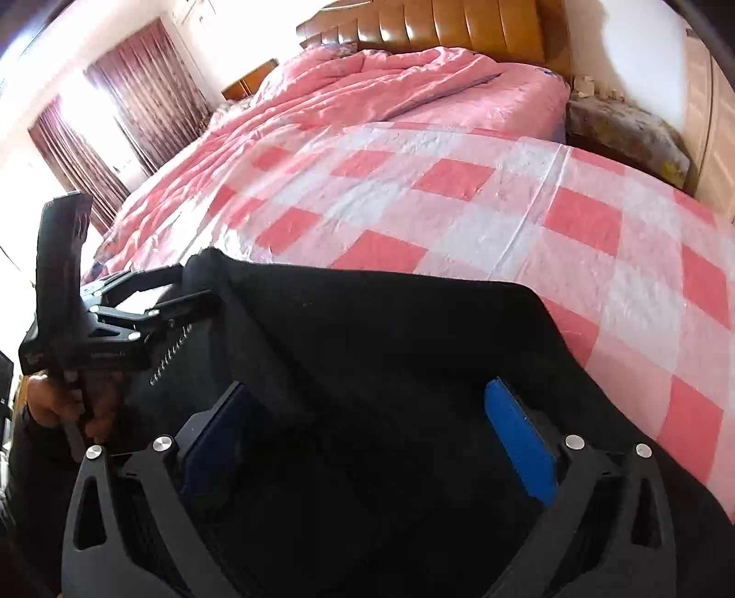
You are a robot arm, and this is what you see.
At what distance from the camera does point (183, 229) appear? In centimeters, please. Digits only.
38.2

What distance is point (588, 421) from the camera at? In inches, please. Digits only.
3.1

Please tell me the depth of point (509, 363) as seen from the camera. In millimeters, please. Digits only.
101

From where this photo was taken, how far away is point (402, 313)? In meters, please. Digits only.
0.125

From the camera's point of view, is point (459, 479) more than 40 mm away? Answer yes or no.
yes

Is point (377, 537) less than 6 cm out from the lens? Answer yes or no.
no

